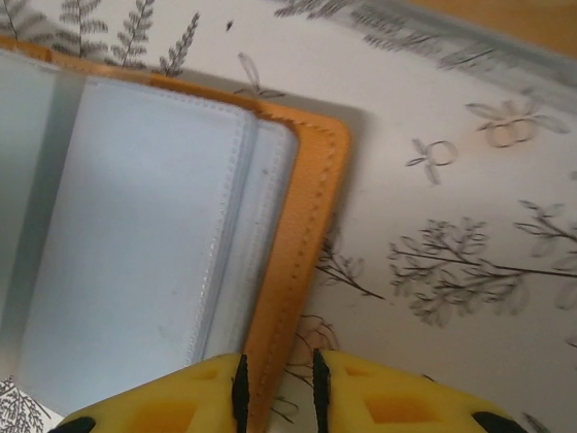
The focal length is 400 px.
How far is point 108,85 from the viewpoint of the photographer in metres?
0.106

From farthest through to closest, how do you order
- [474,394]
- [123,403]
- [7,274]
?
[7,274]
[474,394]
[123,403]

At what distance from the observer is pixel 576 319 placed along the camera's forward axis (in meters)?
0.083

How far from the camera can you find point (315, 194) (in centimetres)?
9.4

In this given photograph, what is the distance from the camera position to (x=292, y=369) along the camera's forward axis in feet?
0.336

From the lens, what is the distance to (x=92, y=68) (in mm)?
124

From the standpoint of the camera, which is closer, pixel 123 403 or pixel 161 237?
pixel 123 403

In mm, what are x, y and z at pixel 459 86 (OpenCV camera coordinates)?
(38, -29, 91)

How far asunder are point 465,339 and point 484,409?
2.7 cm

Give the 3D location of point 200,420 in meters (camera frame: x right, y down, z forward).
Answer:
(-0.014, 0.032, 0.062)

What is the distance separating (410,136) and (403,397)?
0.185 ft

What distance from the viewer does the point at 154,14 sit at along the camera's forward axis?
11.8 centimetres

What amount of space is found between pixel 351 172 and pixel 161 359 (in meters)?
0.068

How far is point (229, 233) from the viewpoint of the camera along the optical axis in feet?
0.316

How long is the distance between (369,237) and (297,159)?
0.025 m

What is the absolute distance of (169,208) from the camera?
0.100 metres

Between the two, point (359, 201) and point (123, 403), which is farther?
point (359, 201)

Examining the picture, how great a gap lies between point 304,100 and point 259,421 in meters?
0.082

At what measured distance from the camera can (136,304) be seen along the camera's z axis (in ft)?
0.341

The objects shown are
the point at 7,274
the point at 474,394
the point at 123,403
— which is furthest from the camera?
the point at 7,274

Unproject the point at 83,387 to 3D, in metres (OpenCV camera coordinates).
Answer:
(-0.057, 0.048, 0.110)

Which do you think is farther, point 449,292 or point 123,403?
point 449,292

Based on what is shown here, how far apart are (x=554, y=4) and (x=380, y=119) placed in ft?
0.125
